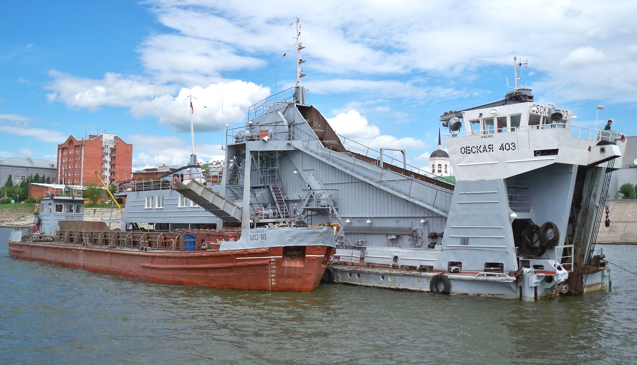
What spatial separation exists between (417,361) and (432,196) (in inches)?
412

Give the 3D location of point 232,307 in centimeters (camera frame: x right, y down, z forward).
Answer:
(-300, 434, 1622)

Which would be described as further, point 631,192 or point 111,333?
point 631,192

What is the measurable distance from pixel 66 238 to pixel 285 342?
24.6 m

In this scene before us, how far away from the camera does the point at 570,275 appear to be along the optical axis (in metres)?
17.9

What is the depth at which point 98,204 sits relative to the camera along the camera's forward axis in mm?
79750

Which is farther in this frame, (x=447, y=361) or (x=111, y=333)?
(x=111, y=333)

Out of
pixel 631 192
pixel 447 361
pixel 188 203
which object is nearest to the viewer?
pixel 447 361

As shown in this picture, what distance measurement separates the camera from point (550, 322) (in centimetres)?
1392

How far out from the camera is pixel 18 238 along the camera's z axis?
1396 inches

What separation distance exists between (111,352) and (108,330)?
7.30 ft

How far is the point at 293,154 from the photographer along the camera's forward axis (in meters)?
26.3

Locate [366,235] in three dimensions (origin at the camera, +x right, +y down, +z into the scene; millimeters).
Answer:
(2350, 2582, 22672)

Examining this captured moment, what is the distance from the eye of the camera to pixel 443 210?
19891 millimetres

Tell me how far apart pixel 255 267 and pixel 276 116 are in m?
11.6

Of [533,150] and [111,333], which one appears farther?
[533,150]

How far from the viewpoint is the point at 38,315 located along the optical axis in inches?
627

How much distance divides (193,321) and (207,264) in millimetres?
5476

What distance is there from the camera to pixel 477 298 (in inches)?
661

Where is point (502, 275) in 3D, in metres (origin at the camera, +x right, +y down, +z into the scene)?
(6.48, 3.27, 16.42)

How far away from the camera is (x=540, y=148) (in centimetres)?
1652

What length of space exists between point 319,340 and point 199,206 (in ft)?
54.2

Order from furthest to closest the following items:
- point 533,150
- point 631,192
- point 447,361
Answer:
1. point 631,192
2. point 533,150
3. point 447,361
